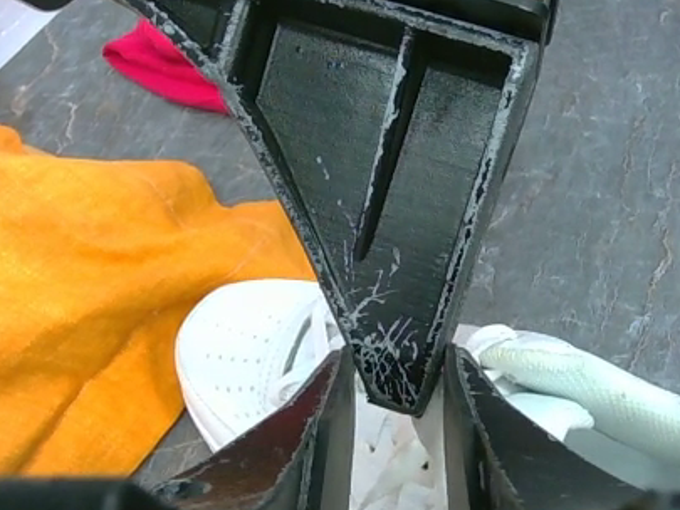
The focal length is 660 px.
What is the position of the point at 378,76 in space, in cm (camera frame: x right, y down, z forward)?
(0.8, -3.7, 13.9)

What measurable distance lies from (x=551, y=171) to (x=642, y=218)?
5.6 centimetres

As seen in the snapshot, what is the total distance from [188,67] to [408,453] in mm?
361

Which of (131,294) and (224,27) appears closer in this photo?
(224,27)

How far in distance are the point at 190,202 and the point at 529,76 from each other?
0.285m

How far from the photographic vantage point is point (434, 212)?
5.44 inches

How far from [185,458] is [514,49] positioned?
0.899 feet

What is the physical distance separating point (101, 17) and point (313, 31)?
0.494 metres

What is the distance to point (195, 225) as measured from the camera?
1.204ft

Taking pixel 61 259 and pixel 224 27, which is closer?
pixel 224 27

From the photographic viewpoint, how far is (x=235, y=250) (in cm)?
33.1

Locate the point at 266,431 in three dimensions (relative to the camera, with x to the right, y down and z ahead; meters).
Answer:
(-0.011, 0.026, 0.098)

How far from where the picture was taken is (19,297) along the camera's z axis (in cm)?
29.5

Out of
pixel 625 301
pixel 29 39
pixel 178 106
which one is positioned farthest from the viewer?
pixel 29 39

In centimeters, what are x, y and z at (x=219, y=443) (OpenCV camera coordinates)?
(-5.2, 8.2, 29.0)

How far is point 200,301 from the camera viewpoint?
330 millimetres

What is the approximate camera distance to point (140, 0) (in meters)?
0.139

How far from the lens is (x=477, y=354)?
0.623 ft

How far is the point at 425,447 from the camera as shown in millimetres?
187

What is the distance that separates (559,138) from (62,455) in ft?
0.992

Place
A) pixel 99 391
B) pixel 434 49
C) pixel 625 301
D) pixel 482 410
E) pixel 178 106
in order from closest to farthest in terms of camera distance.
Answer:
pixel 482 410 < pixel 434 49 < pixel 625 301 < pixel 99 391 < pixel 178 106

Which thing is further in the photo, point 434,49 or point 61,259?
point 61,259

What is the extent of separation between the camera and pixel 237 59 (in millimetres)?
140
